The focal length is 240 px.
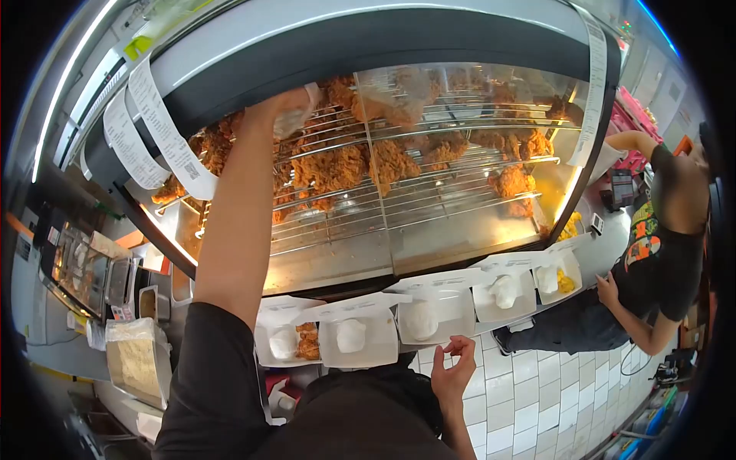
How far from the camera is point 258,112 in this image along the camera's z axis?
0.763 ft

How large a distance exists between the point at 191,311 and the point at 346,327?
1.398ft

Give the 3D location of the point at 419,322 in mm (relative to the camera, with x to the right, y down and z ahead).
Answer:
(135, 208, 539)

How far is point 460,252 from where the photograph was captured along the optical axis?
0.50m

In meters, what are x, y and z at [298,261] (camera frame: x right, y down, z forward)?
(-0.160, 0.058, 0.558)

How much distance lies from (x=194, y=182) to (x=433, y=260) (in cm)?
46.3

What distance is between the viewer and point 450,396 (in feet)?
1.11

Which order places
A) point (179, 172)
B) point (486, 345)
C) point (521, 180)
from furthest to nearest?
point (486, 345), point (521, 180), point (179, 172)

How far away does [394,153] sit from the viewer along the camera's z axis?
363mm

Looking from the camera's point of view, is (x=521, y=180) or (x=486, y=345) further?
(x=486, y=345)

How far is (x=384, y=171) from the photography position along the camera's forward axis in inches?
14.13

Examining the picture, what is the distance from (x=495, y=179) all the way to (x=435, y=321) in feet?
1.25

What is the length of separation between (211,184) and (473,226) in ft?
1.70

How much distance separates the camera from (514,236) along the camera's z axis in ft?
1.61

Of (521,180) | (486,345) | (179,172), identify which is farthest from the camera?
(486,345)

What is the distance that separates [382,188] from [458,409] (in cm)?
42.6

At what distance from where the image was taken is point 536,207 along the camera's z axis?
508 millimetres

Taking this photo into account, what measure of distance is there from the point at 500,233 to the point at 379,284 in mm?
317

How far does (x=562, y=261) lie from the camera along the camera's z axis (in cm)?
53.6

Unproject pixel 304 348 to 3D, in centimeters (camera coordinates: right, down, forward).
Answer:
(-15.9, 29.6, 56.6)

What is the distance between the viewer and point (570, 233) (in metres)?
0.55

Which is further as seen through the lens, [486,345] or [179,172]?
[486,345]
